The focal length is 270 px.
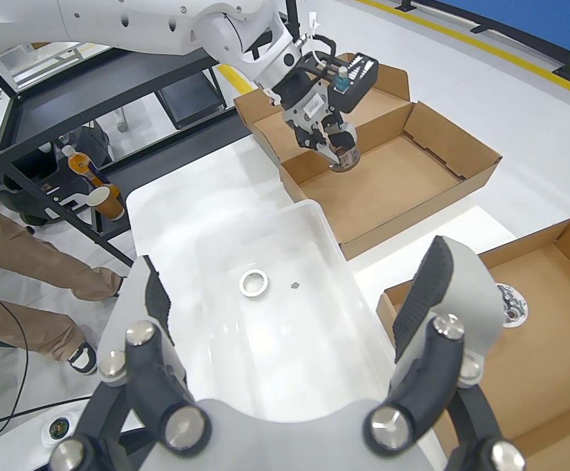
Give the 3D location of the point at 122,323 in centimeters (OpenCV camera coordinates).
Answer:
(-5.0, 2.7, 8.7)

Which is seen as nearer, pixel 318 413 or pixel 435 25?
pixel 318 413

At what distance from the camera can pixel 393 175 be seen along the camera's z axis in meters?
0.525

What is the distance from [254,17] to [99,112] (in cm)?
52.1

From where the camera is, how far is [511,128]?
1.197m

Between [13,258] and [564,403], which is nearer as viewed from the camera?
[564,403]

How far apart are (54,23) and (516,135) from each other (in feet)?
5.283

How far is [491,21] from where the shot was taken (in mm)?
1499

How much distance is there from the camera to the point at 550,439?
0.803ft

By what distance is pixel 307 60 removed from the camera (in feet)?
1.163

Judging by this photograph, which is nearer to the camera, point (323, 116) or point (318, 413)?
point (318, 413)

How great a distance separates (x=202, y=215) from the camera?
21.94 inches

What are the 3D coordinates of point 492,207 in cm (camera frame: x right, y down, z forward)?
(82.2, -10.4, 102.9)

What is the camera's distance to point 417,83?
4.820 feet

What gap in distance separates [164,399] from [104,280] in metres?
1.344

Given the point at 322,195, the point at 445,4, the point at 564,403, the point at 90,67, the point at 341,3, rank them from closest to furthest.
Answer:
the point at 564,403
the point at 322,195
the point at 90,67
the point at 445,4
the point at 341,3

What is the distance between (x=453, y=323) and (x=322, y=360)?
345mm

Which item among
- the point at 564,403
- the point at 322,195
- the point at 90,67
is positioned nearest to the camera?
the point at 564,403

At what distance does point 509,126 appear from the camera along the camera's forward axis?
120.2 centimetres

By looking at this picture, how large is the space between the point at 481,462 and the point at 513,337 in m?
0.393

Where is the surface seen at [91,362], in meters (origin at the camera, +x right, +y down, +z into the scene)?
(-0.721, 0.477, 1.055)

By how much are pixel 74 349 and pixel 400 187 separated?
1215 mm

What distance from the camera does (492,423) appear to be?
0.221 ft
